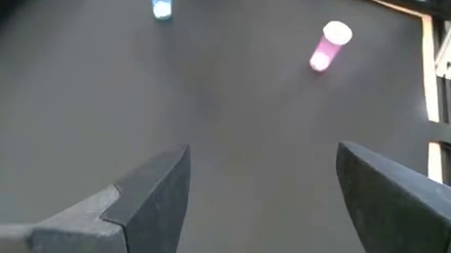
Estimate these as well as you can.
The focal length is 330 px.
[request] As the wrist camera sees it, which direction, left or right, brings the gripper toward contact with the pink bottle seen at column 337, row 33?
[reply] right
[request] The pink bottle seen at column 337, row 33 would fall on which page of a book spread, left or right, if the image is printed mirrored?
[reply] left
